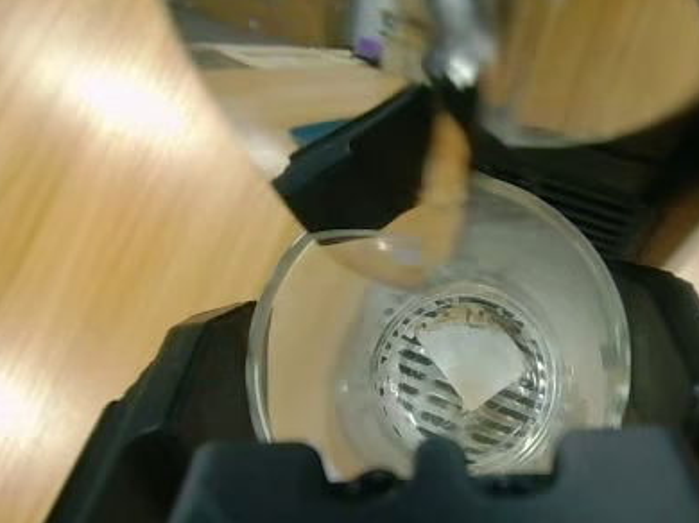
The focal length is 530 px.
**Question:** How far back from the lens is point (228, 137)?
(A) 26.6 cm (B) 15.2 cm
**Answer:** (A) 26.6 cm

**Question:** How much further away from here is point (24, 6) than point (117, 307)?
(A) 31.3 cm (B) 15.2 cm (C) 7.4 cm (D) 3.6 cm
**Answer:** (C) 7.4 cm

**Question:** How far would I have to move to get from point (117, 307) to point (158, 441) in a straight line?
(A) 19.0 cm (B) 34.7 cm (C) 63.1 cm
**Answer:** (A) 19.0 cm

**Question:** Tell me how far into the scene point (4, 513) sits, measured from the camera.
(A) 69.6 cm (B) 34.4 cm (C) 48.9 cm (D) 24.1 cm
**Answer:** (D) 24.1 cm

**Question:** Which is at a greater distance from the camera, point (357, 516) or point (158, 441)?
(A) point (357, 516) (B) point (158, 441)
**Answer:** (B) point (158, 441)

**Question:** Estimate how far from the lens point (61, 113) is.
(A) 57.4 cm (B) 110.4 cm (C) 29.8 cm
**Answer:** (C) 29.8 cm

